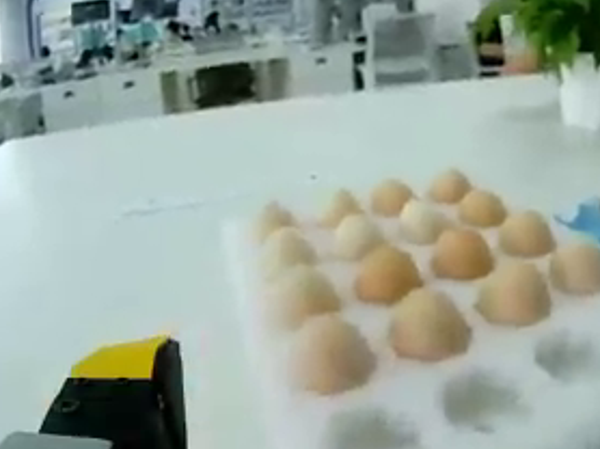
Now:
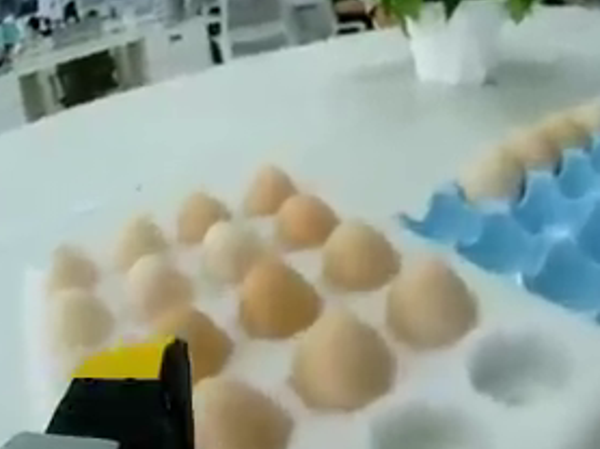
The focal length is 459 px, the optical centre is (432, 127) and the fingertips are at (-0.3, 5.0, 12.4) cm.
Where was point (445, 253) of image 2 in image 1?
[592, 241]
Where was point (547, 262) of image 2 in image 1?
out of view
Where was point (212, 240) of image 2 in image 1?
[409, 212]
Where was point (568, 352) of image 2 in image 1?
out of view
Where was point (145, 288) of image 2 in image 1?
[354, 237]
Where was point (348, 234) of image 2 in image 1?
[519, 220]
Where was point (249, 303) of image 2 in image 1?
[440, 256]
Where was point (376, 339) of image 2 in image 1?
[544, 284]
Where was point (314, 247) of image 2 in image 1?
[491, 226]
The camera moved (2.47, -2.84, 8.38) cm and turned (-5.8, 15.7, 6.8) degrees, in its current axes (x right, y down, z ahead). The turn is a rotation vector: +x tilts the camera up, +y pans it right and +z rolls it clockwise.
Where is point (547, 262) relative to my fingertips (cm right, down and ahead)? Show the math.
Same point in image 1: out of view, so can't triangulate
Depth by eye ~ 23.2 cm
Right of the camera ~ 6.1 cm
Down from the camera ~ 7.2 cm
From the fingertips = (right, down, depth) - fingertips = (6.1, 7.2, 23.2) - (-0.3, 5.0, 12.4) = (6.4, 2.2, 10.8) cm
Would closing now pinch that exact spot? no
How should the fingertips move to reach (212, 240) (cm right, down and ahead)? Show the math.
Same point in image 1: (409, 212)
Lens distortion: too large to triangulate
Depth by eye ~ 22.7 cm
Right of the camera ~ -12.1 cm
Down from the camera ~ 6.2 cm
From the fingertips = (right, down, depth) - fingertips = (-12.1, 6.2, 22.7) - (-0.3, 5.0, 12.4) = (-11.8, 1.2, 10.3) cm
Would closing now pinch that exact spot? no
